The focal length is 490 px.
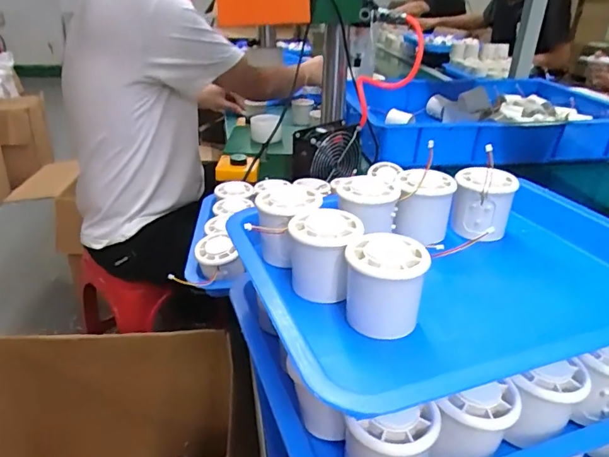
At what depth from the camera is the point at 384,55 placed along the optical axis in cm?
272.4

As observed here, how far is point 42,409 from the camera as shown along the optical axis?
3.511ft

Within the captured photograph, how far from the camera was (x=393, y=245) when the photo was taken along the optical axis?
35.4 cm

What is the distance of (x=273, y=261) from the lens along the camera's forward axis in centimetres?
43.5

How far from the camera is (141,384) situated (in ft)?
3.474

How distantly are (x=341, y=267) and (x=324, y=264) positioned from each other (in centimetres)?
1.3

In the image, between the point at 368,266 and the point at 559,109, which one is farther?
the point at 559,109

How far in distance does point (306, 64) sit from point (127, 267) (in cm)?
68.7

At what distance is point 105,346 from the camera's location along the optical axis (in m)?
0.993

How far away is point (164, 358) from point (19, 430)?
0.385 metres

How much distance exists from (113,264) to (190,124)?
35.0 centimetres

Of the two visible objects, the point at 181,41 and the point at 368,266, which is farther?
the point at 181,41

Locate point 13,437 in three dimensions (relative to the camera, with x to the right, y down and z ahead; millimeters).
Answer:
(-642, 461, 1089)

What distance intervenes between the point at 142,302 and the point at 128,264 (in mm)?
186

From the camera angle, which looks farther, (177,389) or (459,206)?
(177,389)

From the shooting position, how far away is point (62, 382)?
1035 mm

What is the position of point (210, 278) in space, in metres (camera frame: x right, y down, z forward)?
(-0.110, 0.058, 0.575)

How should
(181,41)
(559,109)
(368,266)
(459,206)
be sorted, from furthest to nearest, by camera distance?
(559,109), (181,41), (459,206), (368,266)

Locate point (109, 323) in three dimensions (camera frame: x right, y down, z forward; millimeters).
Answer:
(-566, 275, 1431)

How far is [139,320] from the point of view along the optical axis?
1.251 meters

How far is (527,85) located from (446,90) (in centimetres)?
24.9

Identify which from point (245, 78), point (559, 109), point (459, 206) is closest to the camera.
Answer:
point (459, 206)

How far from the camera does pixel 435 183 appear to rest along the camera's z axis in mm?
452
